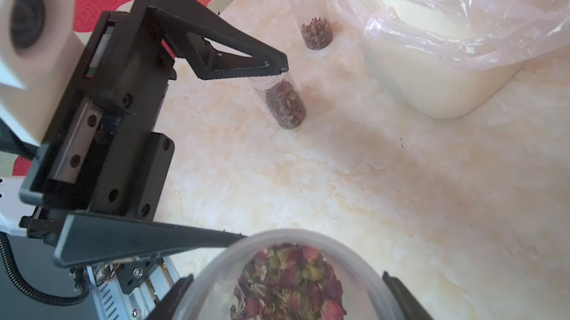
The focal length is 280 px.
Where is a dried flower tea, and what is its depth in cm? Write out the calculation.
Location: (318, 34)
Edge pixels: (311, 20), (323, 48)
Size in the image = sqrt((323 - 311)^2 + (48 - 20)^2) = 30 px
Actual size: about 5.0 cm
Depth = focal length * actual size / size in the image = 280 * 5.0 / 30 = 46.7 cm
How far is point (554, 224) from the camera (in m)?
0.296
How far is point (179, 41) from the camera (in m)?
0.150
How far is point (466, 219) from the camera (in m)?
0.324
